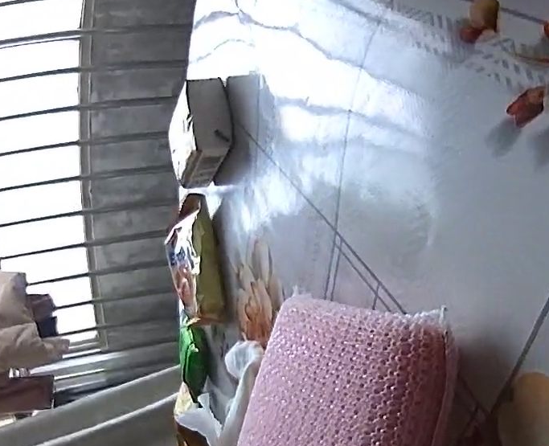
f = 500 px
[INFO] distance from camera to point (19, 390): 1.50 m.
[INFO] depth reading for point (25, 109): 1.83 m.
[INFO] distance point (19, 390) to point (126, 431): 0.54 m.
[INFO] depth at point (310, 236): 0.20 m.
